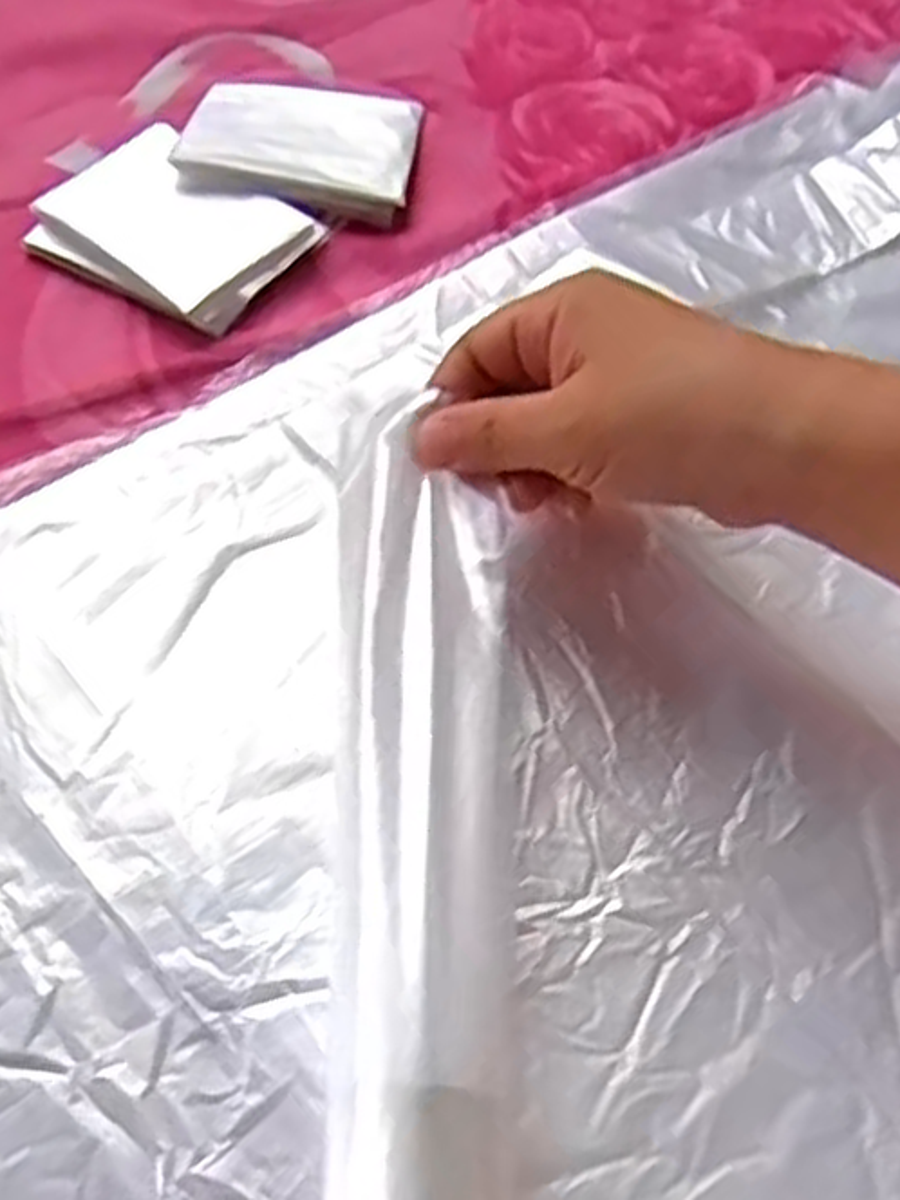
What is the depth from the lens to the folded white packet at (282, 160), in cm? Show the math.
Opposite edges: (187, 124), (414, 167)
Physical size across the line of sight: about 8.6 cm
Size in pixels = sqrt((414 - 187)^2 + (167 - 124)^2) = 231 px
Focal length: about 1250 px
Distance from the camera = focal length * physical size / size in pixels = 1250 * 8.6 / 231 = 46.5 cm
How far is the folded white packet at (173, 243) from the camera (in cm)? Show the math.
Opposite edges: (48, 190), (241, 314)
Physical size across the line of sight: about 8.3 cm
Size in pixels = sqrt((241 - 48)^2 + (314 - 190)^2) = 229 px
Distance from the camera = focal length * physical size / size in pixels = 1250 * 8.3 / 229 = 45.3 cm
